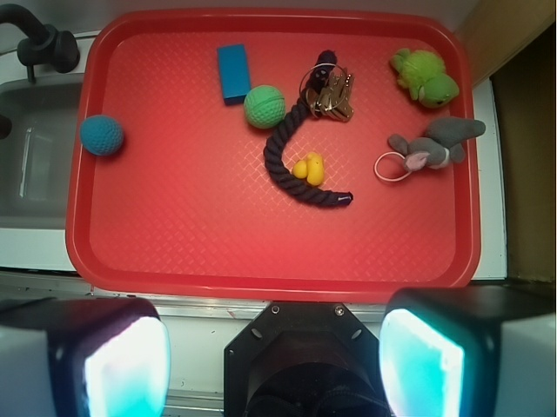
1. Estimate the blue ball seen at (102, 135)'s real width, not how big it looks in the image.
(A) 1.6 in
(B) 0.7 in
(A)
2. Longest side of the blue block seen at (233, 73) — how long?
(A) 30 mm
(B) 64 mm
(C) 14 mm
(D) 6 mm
(B)
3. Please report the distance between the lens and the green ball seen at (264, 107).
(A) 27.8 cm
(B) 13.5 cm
(A)
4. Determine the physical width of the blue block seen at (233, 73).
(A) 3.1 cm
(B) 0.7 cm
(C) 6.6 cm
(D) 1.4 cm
(A)
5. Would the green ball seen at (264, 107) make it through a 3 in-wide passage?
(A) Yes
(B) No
(A)
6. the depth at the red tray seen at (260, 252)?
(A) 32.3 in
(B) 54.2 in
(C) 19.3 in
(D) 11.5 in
(D)
